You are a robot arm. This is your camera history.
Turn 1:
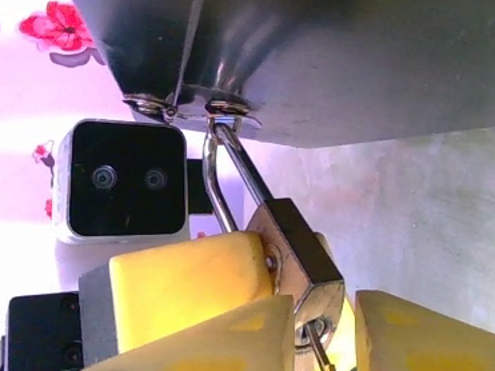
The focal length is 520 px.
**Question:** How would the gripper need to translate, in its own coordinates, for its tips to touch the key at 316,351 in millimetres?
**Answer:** 1 left, 19 down, 9 forward

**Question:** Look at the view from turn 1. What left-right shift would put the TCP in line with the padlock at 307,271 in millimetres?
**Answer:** 3 left

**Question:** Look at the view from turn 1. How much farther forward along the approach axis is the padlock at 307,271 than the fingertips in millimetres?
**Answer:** 6

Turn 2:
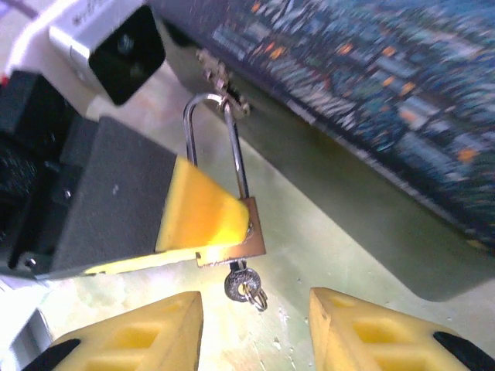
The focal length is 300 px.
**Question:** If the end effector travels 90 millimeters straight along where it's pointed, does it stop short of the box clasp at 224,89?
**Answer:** no

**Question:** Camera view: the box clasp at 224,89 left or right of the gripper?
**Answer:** left

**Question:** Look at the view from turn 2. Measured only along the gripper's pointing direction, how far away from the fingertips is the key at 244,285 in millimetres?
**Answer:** 29

